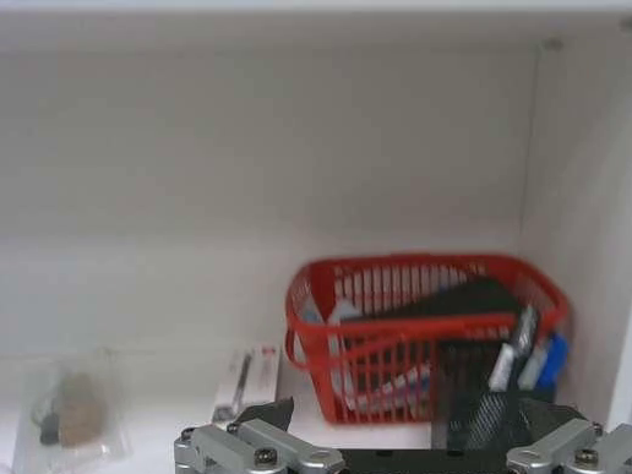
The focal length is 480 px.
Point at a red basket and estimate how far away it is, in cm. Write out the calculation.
Position in the image: (370, 366)
Edges: (285, 341), (547, 335)
Apparent size = √((547 - 285)² + (341 - 335)²) = 262 px
True size ≈ 23.3 cm
Depth = focal length × true size / apparent size = 480 × 23.3 / 262 = 42.7 cm
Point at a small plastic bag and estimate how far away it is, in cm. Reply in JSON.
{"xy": [70, 434], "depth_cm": 41.5}
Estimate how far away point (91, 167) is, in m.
0.497
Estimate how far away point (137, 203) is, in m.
0.515
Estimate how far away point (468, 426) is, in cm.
32.3
